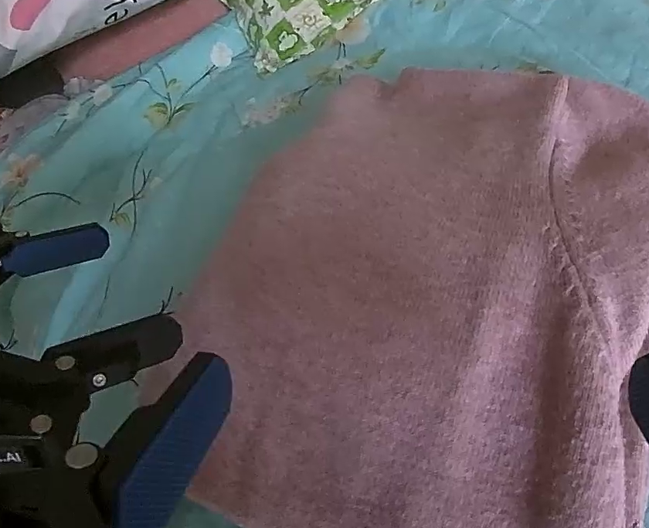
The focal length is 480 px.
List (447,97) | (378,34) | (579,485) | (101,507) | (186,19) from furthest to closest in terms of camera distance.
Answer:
(186,19) → (378,34) → (447,97) → (579,485) → (101,507)

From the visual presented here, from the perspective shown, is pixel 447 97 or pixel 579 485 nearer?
pixel 579 485

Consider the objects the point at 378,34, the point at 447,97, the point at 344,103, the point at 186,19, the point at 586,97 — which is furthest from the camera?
the point at 186,19

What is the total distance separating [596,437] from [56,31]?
0.522m

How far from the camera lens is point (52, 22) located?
37.0 centimetres

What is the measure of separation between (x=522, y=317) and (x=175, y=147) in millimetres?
387

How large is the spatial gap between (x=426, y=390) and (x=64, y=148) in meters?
0.476

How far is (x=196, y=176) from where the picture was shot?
1.290ft

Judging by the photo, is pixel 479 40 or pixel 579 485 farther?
pixel 479 40

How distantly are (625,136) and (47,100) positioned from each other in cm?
64.2

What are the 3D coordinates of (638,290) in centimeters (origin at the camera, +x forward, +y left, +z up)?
(14.3, -11.0, -1.2)

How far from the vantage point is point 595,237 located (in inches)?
6.32

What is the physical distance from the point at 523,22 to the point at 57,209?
487 millimetres

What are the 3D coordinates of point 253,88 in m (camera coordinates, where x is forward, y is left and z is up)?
(0.478, 0.080, 0.182)

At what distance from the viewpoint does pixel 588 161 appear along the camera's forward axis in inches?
7.70

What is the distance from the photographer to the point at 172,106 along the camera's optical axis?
1.670 feet

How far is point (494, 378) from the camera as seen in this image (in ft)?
0.492

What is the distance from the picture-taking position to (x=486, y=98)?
250mm

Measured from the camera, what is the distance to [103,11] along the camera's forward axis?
0.407 m

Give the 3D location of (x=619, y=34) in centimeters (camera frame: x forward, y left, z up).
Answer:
(28.3, -22.1, 17.7)

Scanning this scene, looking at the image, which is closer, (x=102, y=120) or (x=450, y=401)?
(x=450, y=401)

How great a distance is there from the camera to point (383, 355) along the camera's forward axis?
0.561ft

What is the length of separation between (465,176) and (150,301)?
21.9 cm
